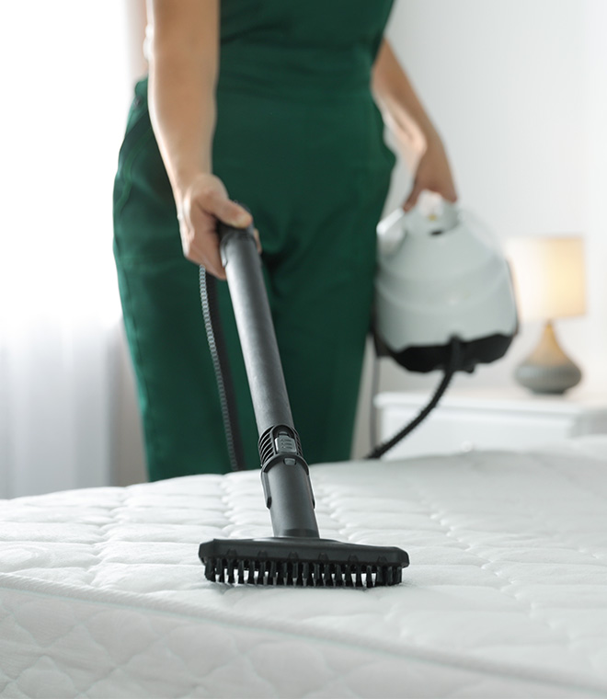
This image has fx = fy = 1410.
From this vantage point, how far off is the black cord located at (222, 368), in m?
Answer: about 2.046 m
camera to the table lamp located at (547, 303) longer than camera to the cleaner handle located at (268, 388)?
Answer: yep
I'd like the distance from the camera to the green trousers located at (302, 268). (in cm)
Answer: about 222.0 cm
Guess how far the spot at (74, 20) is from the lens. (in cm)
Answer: about 367.9 cm
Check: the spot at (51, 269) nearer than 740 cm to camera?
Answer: yep
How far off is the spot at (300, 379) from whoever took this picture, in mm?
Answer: about 2249 mm
